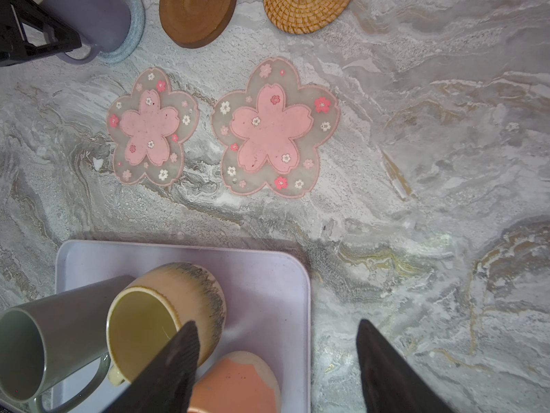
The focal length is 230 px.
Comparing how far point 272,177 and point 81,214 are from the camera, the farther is point 81,214.
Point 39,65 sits 38.9 centimetres from the camera.
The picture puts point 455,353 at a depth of 21.7 centimetres.
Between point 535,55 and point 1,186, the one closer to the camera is point 535,55.
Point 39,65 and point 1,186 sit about 20.9 centimetres from each other.
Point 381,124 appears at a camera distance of 23.6 centimetres.
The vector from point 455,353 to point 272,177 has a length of 23.9 centimetres.
